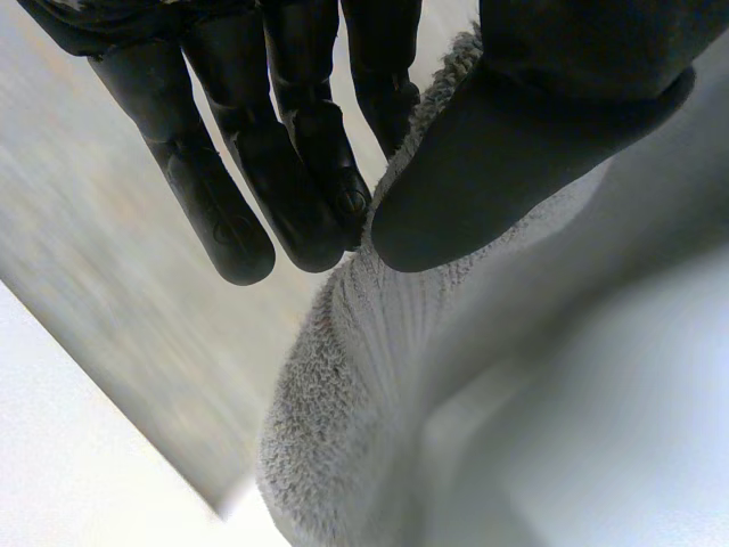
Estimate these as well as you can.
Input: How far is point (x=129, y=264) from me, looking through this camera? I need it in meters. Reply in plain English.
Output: The estimated depth of point (x=129, y=264) from the camera is 0.591 m.
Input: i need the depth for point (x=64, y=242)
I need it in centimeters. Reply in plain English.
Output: The depth of point (x=64, y=242) is 57.4 cm.
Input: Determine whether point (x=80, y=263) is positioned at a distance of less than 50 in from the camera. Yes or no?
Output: yes
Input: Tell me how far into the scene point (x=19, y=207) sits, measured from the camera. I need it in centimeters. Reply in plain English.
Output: The distance between the lens and point (x=19, y=207) is 56.0 cm.
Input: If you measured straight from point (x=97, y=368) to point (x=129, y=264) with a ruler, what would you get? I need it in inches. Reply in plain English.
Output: Measured point to point, point (x=97, y=368) and point (x=129, y=264) are 5.8 in apart.
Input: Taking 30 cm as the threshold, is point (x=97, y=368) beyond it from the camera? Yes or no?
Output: yes
